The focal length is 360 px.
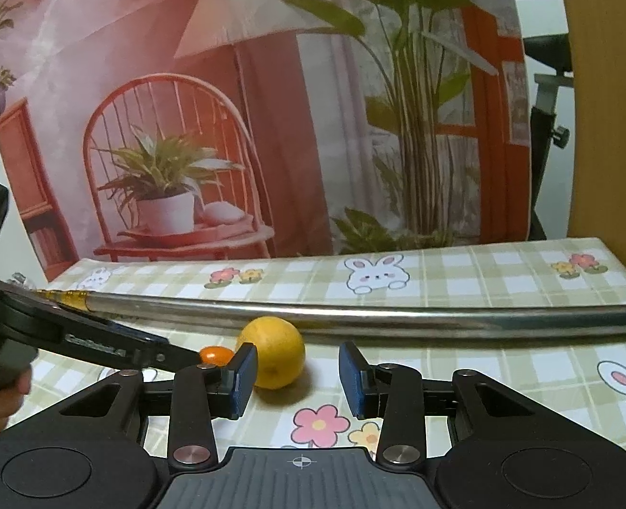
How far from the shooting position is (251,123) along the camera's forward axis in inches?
25.78

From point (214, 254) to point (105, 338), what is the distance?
62.4 centimetres

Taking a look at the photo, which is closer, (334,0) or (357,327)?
(357,327)

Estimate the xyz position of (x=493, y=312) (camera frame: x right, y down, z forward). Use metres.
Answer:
(0.166, 0.052, 0.295)

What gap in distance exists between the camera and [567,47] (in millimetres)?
573

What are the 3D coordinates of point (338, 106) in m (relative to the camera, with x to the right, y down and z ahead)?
(0.048, -0.273, 0.620)

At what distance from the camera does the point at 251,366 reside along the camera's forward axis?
0.132 meters

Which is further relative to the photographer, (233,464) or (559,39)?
(559,39)

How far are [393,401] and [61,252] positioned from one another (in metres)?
1.092

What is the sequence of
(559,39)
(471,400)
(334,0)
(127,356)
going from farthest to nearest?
(559,39) > (334,0) > (127,356) > (471,400)

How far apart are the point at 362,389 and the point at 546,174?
3.250 ft

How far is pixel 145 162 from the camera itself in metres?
0.717

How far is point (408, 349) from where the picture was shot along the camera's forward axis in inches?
12.59

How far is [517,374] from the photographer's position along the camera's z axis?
0.261 m

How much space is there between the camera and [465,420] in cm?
7.6

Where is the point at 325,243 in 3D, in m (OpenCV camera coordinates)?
(0.026, -0.023, 0.760)

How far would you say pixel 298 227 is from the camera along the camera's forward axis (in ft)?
2.470

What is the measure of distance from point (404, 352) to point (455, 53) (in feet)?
1.743

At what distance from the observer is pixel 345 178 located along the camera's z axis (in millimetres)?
687

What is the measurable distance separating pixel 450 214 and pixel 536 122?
434mm

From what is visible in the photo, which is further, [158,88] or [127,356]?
[158,88]

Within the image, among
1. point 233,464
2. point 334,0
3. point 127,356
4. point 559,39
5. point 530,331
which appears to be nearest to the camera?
point 233,464

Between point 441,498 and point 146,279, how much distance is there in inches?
23.07
